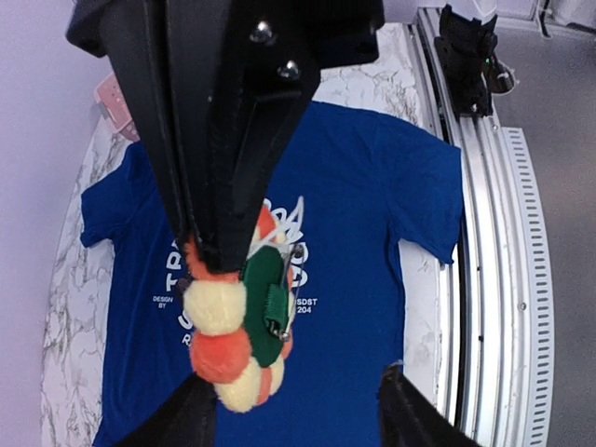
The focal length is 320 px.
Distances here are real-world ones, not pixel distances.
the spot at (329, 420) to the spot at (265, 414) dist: 0.08 metres
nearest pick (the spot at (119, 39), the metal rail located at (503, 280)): the spot at (119, 39)
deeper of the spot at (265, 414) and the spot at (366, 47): the spot at (265, 414)
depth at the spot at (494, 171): 0.40 metres
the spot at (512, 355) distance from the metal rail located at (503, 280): 0.10 metres
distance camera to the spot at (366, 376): 0.34 metres
